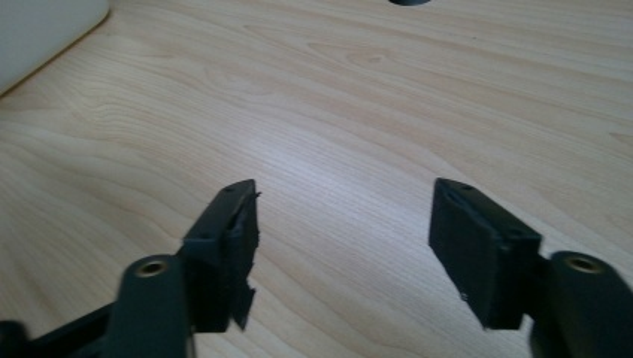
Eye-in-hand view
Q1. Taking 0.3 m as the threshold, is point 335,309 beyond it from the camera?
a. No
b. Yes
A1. a

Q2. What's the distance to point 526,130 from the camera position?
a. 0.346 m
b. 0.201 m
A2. b

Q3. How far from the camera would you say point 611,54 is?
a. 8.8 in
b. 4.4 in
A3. a

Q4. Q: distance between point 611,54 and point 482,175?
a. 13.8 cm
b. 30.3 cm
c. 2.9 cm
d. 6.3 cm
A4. a

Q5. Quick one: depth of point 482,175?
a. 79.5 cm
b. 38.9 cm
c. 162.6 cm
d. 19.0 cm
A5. d

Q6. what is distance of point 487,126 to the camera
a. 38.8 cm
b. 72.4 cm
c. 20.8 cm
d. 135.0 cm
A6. c

